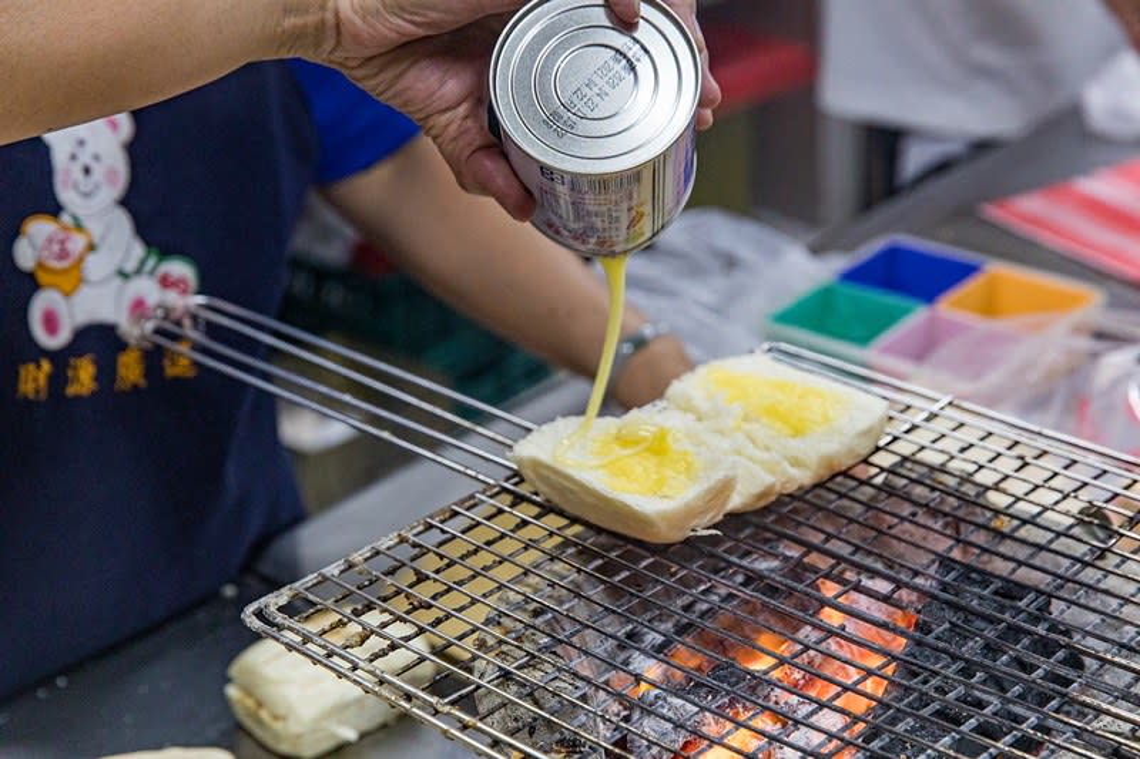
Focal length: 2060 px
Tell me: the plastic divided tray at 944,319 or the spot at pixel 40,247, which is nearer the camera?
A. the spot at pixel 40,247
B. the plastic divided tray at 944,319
A
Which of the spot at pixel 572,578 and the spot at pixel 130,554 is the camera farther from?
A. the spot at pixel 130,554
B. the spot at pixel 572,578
A
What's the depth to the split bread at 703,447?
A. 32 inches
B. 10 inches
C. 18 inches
A
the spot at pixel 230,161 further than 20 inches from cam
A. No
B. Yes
B
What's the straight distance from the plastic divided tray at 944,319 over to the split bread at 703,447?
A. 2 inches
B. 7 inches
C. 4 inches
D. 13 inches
D
